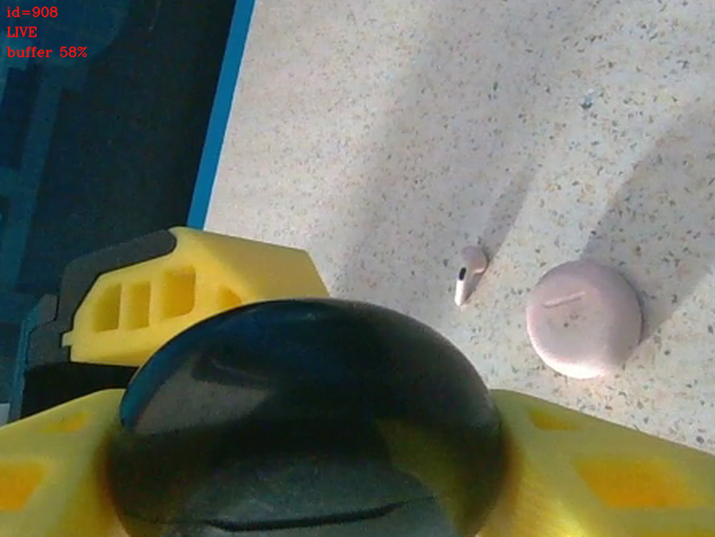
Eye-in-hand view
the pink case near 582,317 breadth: 0.048 meters
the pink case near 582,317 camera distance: 0.259 meters
